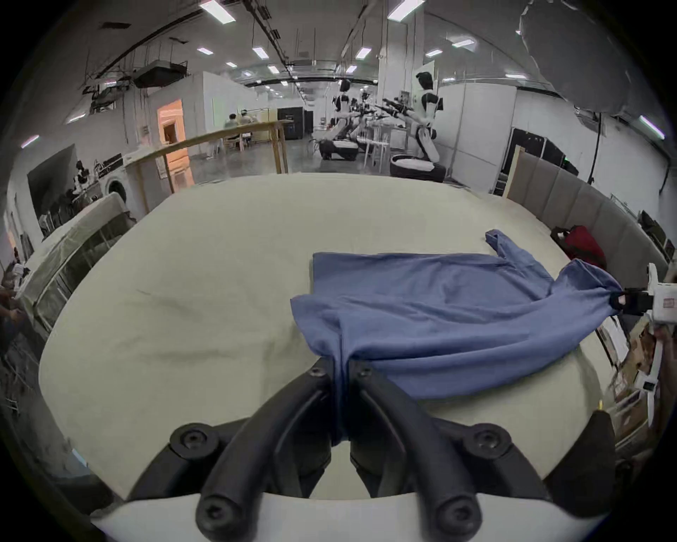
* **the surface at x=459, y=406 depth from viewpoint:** 0.16 m.
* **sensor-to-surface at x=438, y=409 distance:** 0.16 m.
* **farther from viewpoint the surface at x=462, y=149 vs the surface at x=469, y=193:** The surface at x=462, y=149.
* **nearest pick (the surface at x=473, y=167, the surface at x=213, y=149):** The surface at x=473, y=167.
